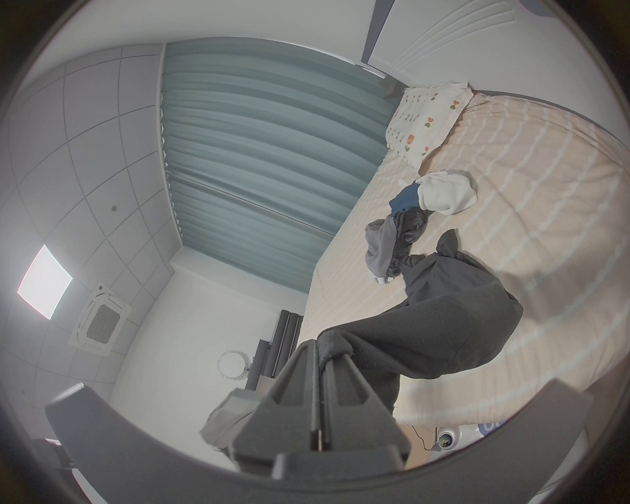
**Question:** Depth check: which is nearer the camera, point (x=443, y=242) or point (x=226, y=335)?
**Answer:** point (x=443, y=242)

**Question:** Estimate depth: point (x=174, y=365). (Unit: feet) Roughly is fine. Leave out the unit.
**Answer:** 7

**Question:** By what amount is point (x=251, y=218) deeper than point (x=452, y=261), in feet? Roughly is fine. Leave out the unit.
**Answer:** 6

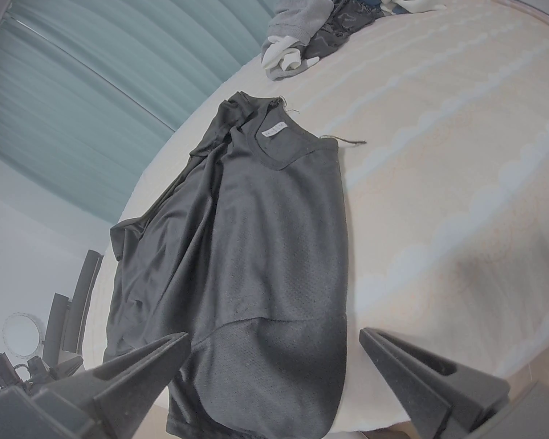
**Question:** Depth check: which is nearer the camera, point (x=414, y=246) or point (x=303, y=184)?
**Answer:** point (x=414, y=246)

**Question:** Estimate depth: point (x=177, y=215). (Unit: feet) Roughly is fine. Leave out the unit.
**Answer:** 1

